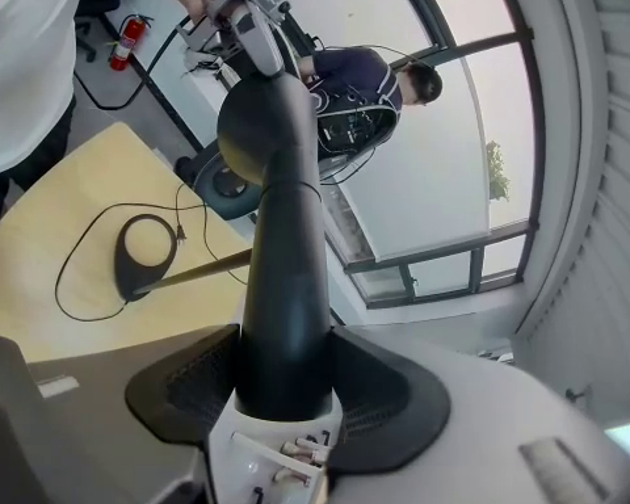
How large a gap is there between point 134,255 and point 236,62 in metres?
0.45

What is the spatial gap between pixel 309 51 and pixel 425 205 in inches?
61.52

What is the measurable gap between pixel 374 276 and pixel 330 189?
4.660 feet

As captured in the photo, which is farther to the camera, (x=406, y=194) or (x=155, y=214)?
(x=406, y=194)

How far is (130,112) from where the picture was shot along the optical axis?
32.67 inches

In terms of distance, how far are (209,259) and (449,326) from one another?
2.76 metres

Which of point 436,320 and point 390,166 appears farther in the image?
point 436,320

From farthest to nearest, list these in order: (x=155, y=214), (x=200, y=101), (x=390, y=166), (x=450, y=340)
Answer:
(x=450, y=340) > (x=390, y=166) > (x=200, y=101) > (x=155, y=214)

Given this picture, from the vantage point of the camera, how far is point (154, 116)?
38.91 inches

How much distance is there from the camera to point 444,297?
2467 mm

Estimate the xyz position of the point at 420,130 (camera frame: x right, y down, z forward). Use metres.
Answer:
(0.822, -0.881, 1.258)

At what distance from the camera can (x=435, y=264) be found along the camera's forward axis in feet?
7.17

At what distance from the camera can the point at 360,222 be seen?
6.477ft

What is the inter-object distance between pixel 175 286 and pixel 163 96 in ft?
5.25

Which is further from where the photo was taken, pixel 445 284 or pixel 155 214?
pixel 445 284

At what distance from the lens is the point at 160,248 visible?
405 mm

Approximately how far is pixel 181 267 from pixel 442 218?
2.08 meters

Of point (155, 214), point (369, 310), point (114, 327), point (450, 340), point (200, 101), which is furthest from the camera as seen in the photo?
point (369, 310)

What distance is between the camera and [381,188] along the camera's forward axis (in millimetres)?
1677

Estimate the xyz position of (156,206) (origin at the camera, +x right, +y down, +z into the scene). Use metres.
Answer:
(-0.407, -0.111, 0.404)

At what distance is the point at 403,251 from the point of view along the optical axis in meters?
2.15

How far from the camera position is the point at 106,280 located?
28.4 cm

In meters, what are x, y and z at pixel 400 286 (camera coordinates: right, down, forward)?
(1.206, 0.495, 2.718)
